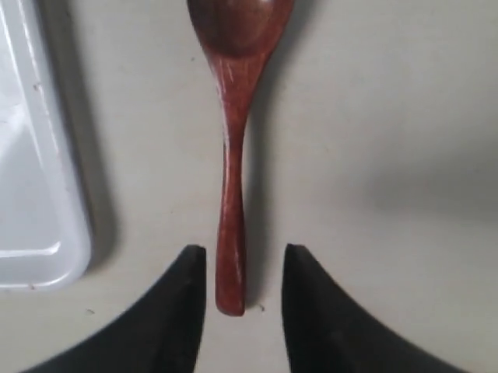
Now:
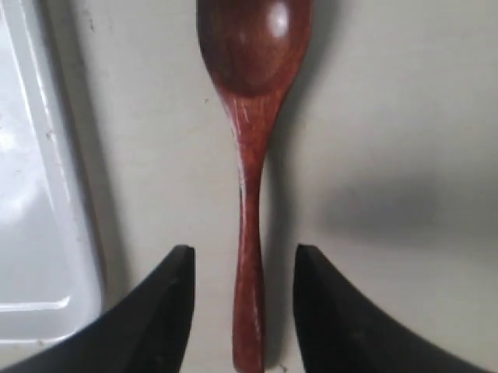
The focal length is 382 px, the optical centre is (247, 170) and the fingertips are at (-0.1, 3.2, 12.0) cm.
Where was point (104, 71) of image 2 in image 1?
[91, 24]
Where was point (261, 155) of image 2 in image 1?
[244, 113]
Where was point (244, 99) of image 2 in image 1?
[230, 60]
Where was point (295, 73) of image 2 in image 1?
[279, 36]
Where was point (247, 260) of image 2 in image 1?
[229, 210]
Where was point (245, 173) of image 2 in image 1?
[229, 130]
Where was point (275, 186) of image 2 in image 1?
[256, 143]
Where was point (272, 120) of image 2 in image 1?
[256, 80]
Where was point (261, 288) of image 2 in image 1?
[242, 235]
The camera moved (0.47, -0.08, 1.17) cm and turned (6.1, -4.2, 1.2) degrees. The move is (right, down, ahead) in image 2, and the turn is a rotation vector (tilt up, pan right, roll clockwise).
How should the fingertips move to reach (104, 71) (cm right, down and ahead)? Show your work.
In image 1: (91, 24)
Lens distortion: small
With the camera's turn undone = (91, 24) rotated by (-6.1, 4.2, -1.2) degrees = (125, 75)
Parallax in x = 125 − 104 = 21 px
Pixels from centre = 125 − 247 = -122 px
Depth = (focal length × move right − pixels from centre × move ahead) ÷ parallax = (382 × 0.47 − (-122) × 1.17) ÷ 21 = (179.54 − (-142.74)) ÷ 21 = 322.28 ÷ 21 = 15.3 cm
Right of the camera = (x − centre x) × depth ÷ focal length = (104 − 247) × 15.3 ÷ 382 = -5.7 cm
Down from the camera = (y − centre y) × depth ÷ focal length = (71 − 170) × 15.3 ÷ 382 = -4.0 cm
From the fingertips = (right, down, depth) − fingertips = (-5.7, -4.0, 15.3) − (-0.1, 3.2, 12.0) = (-5.6, -7.2, 3.3) cm
Between the fingers? no
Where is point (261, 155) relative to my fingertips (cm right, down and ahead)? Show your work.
In image 1: (244, 113)
Lens distortion: small
With the camera's turn undone = (244, 113) rotated by (-6.1, 4.2, -1.2) degrees = (271, 154)
Parallax in x = 271 − 261 = 10 px
Pixels from centre = 271 − 247 = 24 px
Depth = (focal length × move right − pixels from centre × move ahead) ÷ parallax = (382 × 0.47 − 24 × 1.17) ÷ 10 = (179.54 − 28.08) ÷ 10 = 151.46 ÷ 10 = 15.1 cm
Right of the camera = (x − centre x) × depth ÷ focal length = (261 − 247) × 15.1 ÷ 382 = 0.6 cm
Down from the camera = (y − centre y) × depth ÷ focal length = (155 − 170) × 15.1 ÷ 382 = -0.6 cm
From the fingertips = (right, down, depth) − fingertips = (0.6, -0.6, 15.1) − (-0.1, 3.2, 12.0) = (0.7, -3.8, 3.1) cm
Between the fingers? no
